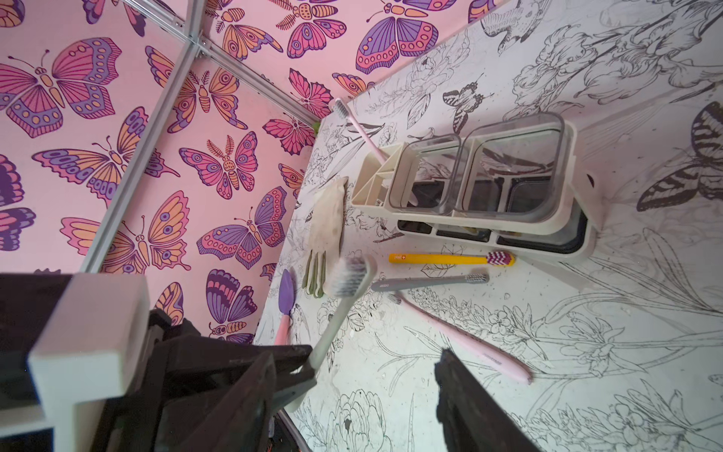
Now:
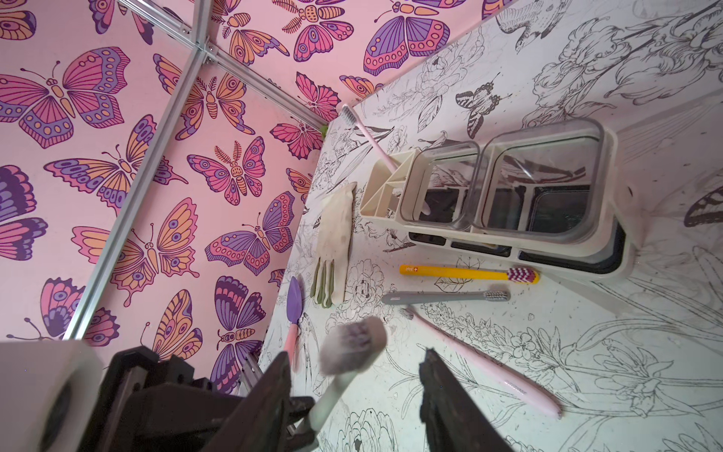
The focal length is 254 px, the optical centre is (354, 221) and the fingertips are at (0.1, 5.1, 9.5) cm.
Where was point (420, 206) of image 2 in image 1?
[408, 196]
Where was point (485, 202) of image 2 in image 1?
[465, 189]
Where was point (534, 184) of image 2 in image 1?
[511, 175]
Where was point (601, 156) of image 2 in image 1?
[562, 145]
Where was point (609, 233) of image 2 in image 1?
[569, 213]
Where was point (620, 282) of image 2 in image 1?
[583, 261]
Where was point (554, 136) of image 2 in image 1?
[525, 129]
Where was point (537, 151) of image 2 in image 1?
[514, 146]
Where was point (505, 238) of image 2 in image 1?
[483, 221]
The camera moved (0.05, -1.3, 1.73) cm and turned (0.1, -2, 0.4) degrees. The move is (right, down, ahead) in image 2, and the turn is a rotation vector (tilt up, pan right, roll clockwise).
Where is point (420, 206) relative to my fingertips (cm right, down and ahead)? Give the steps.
In image 1: (408, 196)
Lens distortion: small
Corrected for the turn = (408, 196) rotated by (-0.1, 2, -0.4) degrees = (417, 196)
Parallax in y = 196 - 206 = -10 px
Pixels from centre = 196 - 221 = -25 px
Depth = (focal length × move down - pixels from centre × move ahead) / parallax = (254 × (-1.3) - (-25) × 1.73) / (-10) = (-330.2 - (-43.25)) / (-10) = -286.95 / (-10) = 28.7 cm
Right of the camera ≈ 7.4 cm
Down from the camera ≈ -1.5 cm
Offset = (right, down, depth) - fingertips = (7.4, -1.5, 28.7) - (0.1, 5.1, 9.5) = (7.3, -6.6, 19.2) cm
Between the fingers? no
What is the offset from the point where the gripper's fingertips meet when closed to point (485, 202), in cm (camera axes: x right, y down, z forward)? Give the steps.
In image 1: (465, 189)
Lens distortion: small, but non-square pixels can throw off triangulation
Depth by eye ≈ 21.4 cm
Right of the camera = (x - centre x) × depth / focal length = (485 - 354) × 21.4 / 254 = 11.0 cm
Down from the camera = (y - centre y) × depth / focal length = (202 - 221) × 21.4 / 254 = -1.6 cm
Offset = (right, down, depth) - fingertips = (11.0, -1.6, 21.4) - (0.1, 5.1, 9.5) = (10.9, -6.7, 11.9) cm
Between the fingers? no
